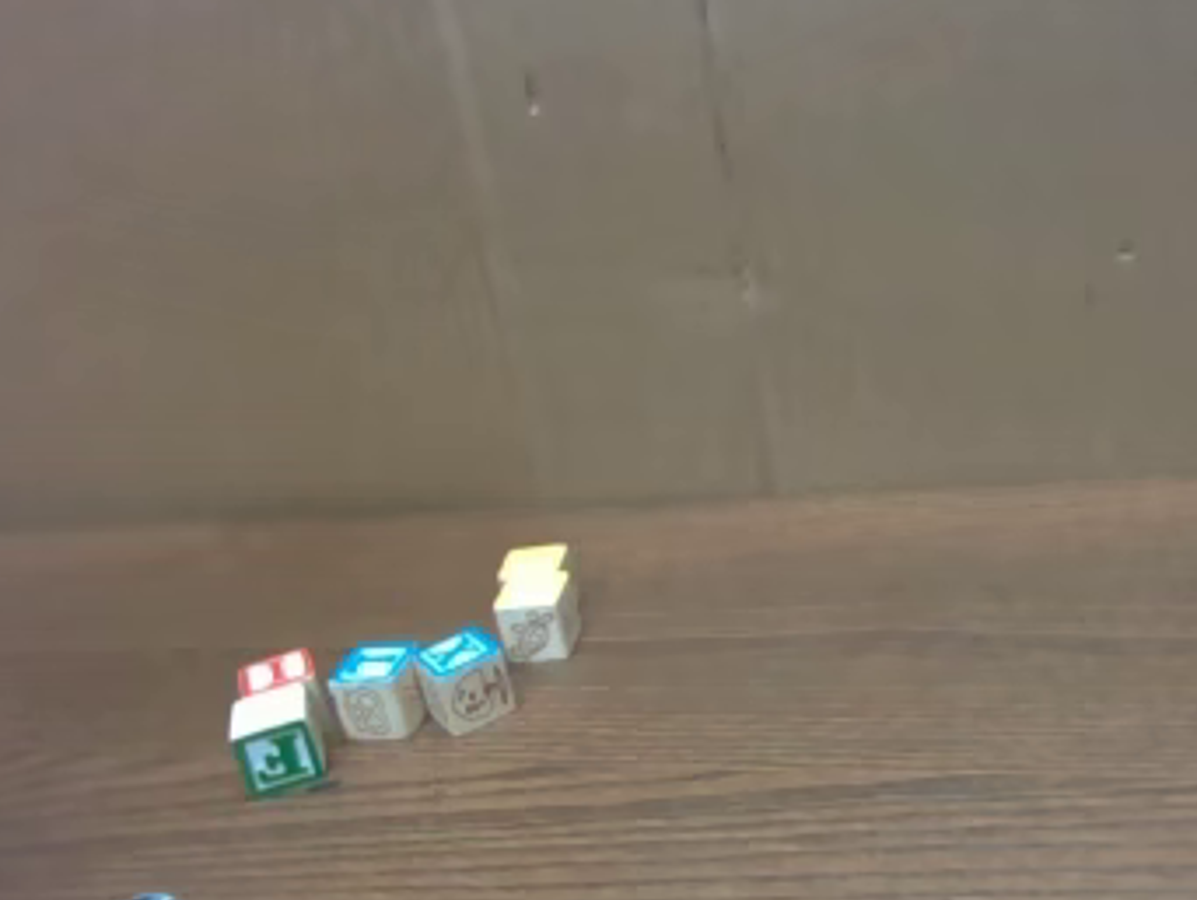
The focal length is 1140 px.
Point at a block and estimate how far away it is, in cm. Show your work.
Pixel: (456, 667)
Opposite edges: (450, 637), (480, 727)
Size in the image = sqrt((480 - 450)**2 + (727 - 637)**2) = 95 px
Actual size ~ 4.0 cm
Distance from the camera = focal length * actual size / size in the image = 1140 * 4.0 / 95 = 48.0 cm
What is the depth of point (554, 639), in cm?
51.4
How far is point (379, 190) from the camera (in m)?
0.63
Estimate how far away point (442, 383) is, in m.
0.68
